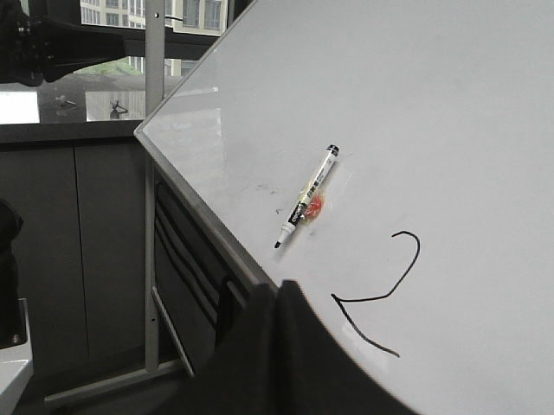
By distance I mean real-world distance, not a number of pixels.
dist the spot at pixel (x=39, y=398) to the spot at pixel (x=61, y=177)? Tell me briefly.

Looks like 70.8 cm.

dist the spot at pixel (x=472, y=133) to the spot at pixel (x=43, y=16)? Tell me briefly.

Looks like 39.6 cm.

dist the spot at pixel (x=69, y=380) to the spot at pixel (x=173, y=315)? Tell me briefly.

Looks like 53.8 cm.

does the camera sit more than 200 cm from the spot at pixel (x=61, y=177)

No

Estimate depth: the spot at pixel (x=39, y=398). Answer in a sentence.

The camera is 125.2 cm from the spot at pixel (x=39, y=398).

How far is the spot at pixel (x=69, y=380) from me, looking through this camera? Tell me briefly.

Depth: 127.6 cm.

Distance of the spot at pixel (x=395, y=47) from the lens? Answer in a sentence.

It's 54.5 cm away.

